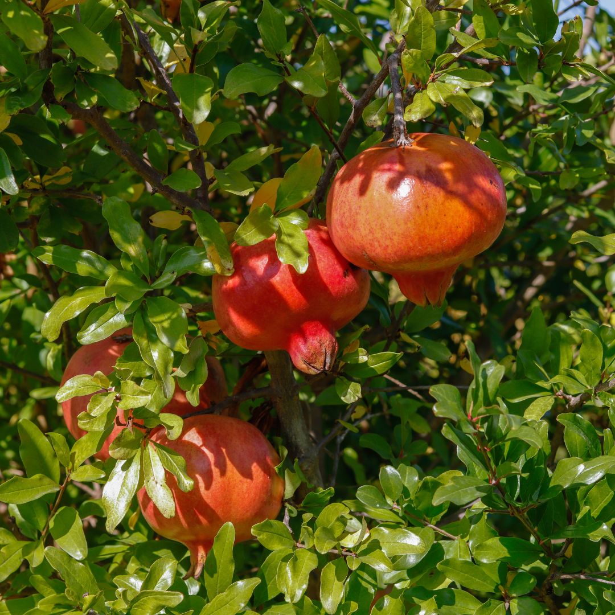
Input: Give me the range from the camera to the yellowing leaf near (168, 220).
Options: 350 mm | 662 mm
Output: 662 mm
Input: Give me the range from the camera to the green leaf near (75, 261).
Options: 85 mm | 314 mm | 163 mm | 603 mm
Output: 603 mm
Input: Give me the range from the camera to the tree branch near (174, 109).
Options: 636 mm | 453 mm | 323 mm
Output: 636 mm
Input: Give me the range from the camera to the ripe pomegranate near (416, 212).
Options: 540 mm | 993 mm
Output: 540 mm
